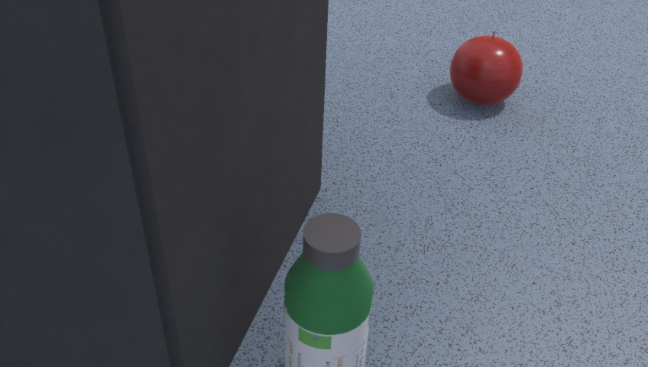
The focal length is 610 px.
Can you tell how far pixel [99, 115] is from the camera?
9.0 inches
Find out if pixel [205, 240] is farther than 8 inches from the camera
True or false?
true
What's the camera's distance to the bottle @ [328, 297]?
12.5 inches
Which of the two, pixel [501, 143] or pixel [209, 152], is further from the camera?
pixel [501, 143]
Is pixel [235, 17] more than 5.2 inches from where the picture was taken? True or false?
true
Give an estimate of the distance between the bottle @ [328, 297] and pixel [317, 318].
0.5 inches
